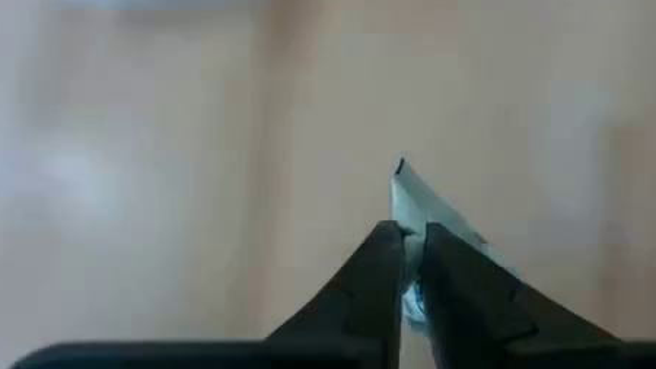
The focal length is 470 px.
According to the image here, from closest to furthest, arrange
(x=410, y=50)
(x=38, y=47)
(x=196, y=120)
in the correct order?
(x=410, y=50) → (x=196, y=120) → (x=38, y=47)

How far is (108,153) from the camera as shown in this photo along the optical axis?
188 mm

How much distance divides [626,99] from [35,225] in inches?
8.36

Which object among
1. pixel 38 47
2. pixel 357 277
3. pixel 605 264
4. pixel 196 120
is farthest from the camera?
pixel 38 47

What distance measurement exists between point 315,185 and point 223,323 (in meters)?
0.053

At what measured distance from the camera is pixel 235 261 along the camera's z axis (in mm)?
159

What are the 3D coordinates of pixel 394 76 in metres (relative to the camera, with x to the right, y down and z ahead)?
(0.021, -0.035, 0.149)

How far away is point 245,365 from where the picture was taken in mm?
36

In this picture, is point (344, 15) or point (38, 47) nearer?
point (344, 15)

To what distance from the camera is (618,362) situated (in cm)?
3.4

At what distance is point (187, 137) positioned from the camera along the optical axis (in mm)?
175

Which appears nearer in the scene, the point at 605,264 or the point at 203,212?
the point at 605,264

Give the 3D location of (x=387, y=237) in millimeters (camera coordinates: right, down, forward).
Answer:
(12, 11, 96)

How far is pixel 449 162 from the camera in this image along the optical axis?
0.137 meters

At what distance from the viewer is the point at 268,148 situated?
0.162 metres

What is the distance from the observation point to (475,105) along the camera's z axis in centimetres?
13.7

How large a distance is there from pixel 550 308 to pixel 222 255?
116 millimetres

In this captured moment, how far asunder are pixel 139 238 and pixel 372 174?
0.290 feet

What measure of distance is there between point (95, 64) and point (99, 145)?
0.118 feet

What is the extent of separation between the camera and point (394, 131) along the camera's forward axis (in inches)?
5.73

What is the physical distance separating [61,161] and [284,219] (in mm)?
103

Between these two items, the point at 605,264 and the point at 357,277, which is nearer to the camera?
the point at 357,277

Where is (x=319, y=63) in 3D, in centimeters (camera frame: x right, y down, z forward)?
(-0.2, -4.1, 16.0)
